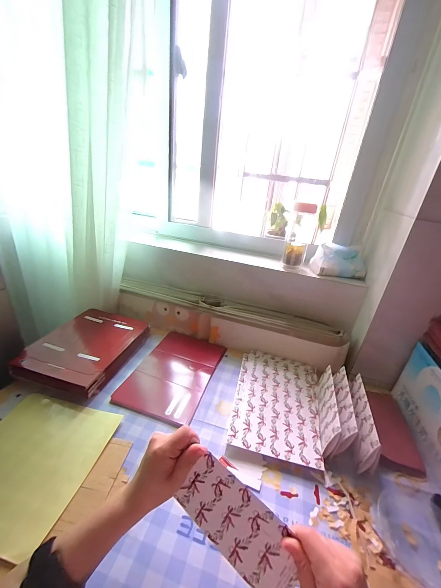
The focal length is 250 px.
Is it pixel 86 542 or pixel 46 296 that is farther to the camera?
pixel 46 296

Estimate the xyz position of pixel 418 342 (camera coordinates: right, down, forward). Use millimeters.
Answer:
(444, 109, 561)

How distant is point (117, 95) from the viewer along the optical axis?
56.2cm

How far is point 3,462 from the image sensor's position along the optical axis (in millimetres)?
395

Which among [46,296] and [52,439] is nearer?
[52,439]

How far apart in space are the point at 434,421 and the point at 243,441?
0.362 m

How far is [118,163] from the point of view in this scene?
0.629 meters

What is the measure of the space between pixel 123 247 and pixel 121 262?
4.6 cm

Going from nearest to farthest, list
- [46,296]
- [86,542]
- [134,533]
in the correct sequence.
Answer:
[86,542] < [134,533] < [46,296]

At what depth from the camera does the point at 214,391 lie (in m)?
0.584

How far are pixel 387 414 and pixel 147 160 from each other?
0.892m

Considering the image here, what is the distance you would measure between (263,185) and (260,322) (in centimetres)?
65.0

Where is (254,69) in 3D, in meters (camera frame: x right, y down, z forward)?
(0.118, -0.790, 0.878)

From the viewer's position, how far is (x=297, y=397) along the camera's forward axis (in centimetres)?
56.5

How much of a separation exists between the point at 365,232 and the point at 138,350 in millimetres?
718

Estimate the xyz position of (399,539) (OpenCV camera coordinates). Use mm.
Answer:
(259, 356, 362)

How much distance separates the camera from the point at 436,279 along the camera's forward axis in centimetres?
51.6

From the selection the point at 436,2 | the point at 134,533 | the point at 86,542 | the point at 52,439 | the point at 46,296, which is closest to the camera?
the point at 86,542

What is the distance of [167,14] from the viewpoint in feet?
2.035

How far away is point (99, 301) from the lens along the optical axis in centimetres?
78.4

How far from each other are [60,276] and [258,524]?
2.998ft

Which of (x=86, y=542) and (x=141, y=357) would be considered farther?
(x=141, y=357)

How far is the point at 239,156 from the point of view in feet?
3.312
